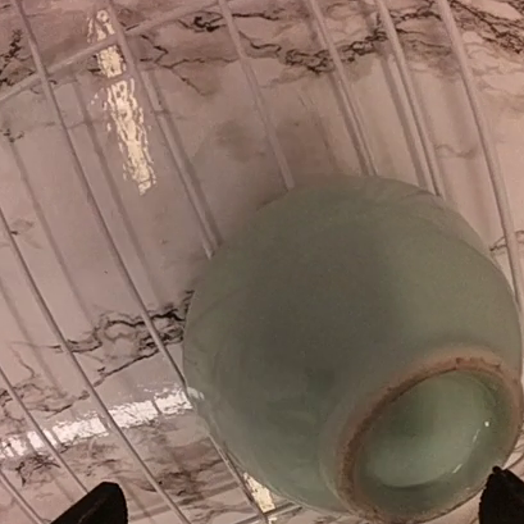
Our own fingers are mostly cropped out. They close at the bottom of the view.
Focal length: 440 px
- the pale green bowl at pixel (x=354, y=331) vert. offset from the gripper's centerline, wrist cam: Up 4 centimetres
- estimated depth of the pale green bowl: 10 centimetres
- the pale green bowl lateral displacement from the gripper axis: Right 1 centimetre
